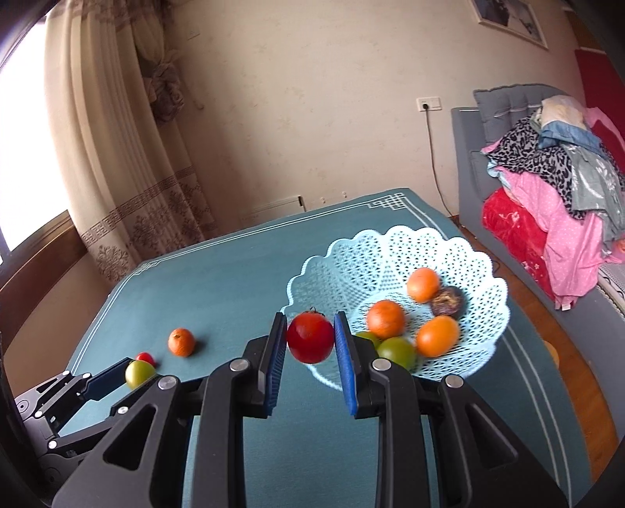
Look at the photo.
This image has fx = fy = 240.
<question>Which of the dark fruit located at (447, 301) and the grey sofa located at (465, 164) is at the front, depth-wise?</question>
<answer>dark fruit</answer>
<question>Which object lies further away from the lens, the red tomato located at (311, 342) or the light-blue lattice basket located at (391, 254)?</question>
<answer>light-blue lattice basket</answer>
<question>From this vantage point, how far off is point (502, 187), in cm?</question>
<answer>105.3</answer>
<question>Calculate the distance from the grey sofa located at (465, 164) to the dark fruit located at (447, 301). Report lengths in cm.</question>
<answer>153.1</answer>
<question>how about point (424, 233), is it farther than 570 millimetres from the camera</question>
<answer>No</answer>
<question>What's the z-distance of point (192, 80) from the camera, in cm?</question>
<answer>103.4</answer>
